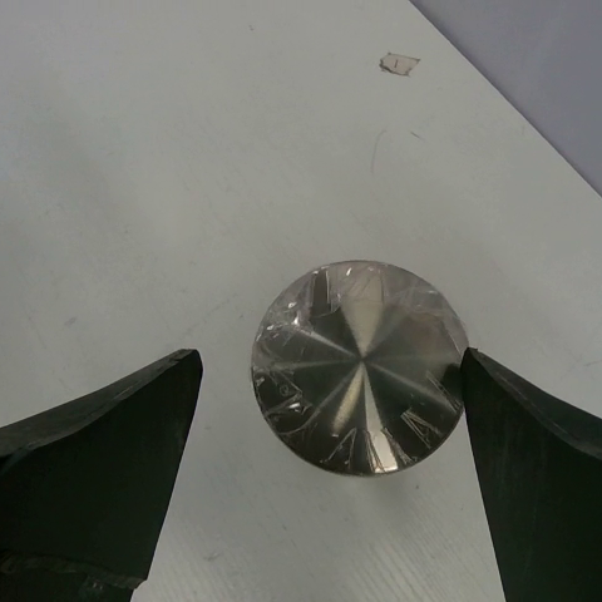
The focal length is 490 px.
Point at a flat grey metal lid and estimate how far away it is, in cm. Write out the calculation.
Position in the image: (360, 366)
Opposite edges: (351, 474), (365, 261)
Apparent size = √((365 - 351)² + (474 - 261)²) = 213 px
Real size ≈ 6.6 cm
Depth = focal length · real size / apparent size = 490 · 6.6 / 213 = 15.2 cm
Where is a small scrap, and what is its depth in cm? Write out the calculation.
Position in the image: (396, 63)
Opposite edges: (380, 60), (413, 68)
Apparent size = √((413 - 380)² + (68 - 60)²) = 34 px
Real size ≈ 2.7 cm
Depth = focal length · real size / apparent size = 490 · 2.7 / 34 = 38.9 cm
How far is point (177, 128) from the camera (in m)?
0.361
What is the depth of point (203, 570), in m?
0.264
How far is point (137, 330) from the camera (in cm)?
30.7
